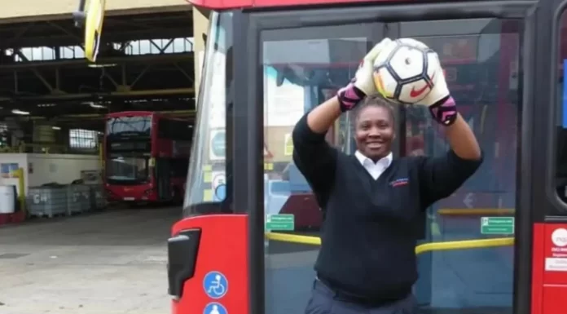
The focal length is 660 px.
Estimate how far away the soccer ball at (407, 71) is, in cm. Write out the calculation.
Edges: (373, 70), (442, 70)
Physical size ≈ 21.6 cm
Size in the image = 442 - 373 = 69 px
Depth = focal length × physical size / size in the image = 660 × 21.6 / 69 = 206.6 cm
